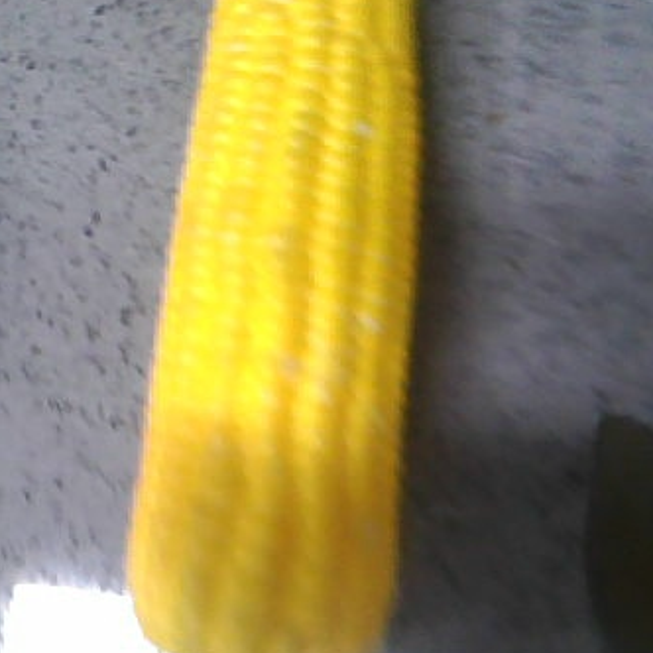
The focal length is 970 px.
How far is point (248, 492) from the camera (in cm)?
15.9
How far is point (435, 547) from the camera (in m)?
0.197
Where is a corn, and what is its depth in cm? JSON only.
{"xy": [266, 508], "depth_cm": 15.8}
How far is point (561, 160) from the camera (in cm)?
20.9
